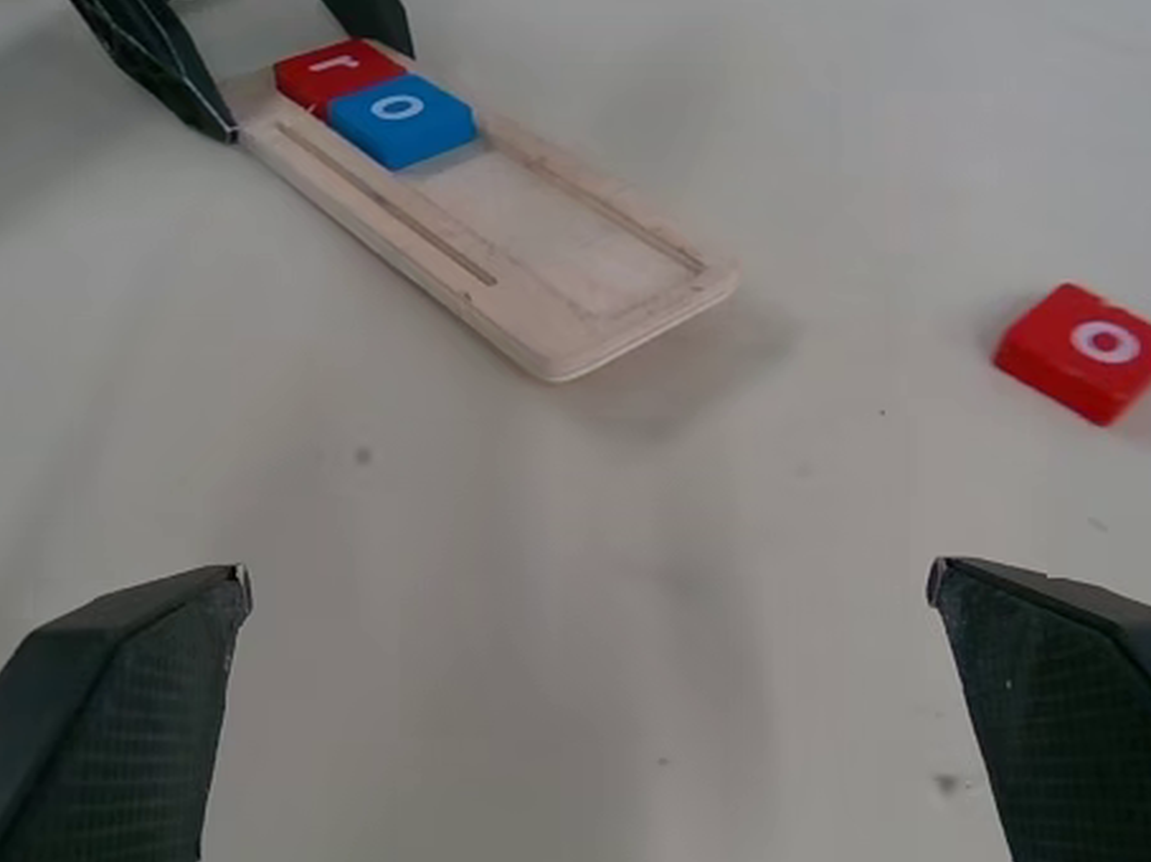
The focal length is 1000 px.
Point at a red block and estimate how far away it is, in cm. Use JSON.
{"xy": [1081, 348], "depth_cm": 22.9}
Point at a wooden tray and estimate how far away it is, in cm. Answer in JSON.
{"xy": [551, 259], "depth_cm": 25.9}
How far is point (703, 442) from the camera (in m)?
0.225
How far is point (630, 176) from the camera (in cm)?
29.1
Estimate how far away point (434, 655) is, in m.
0.194
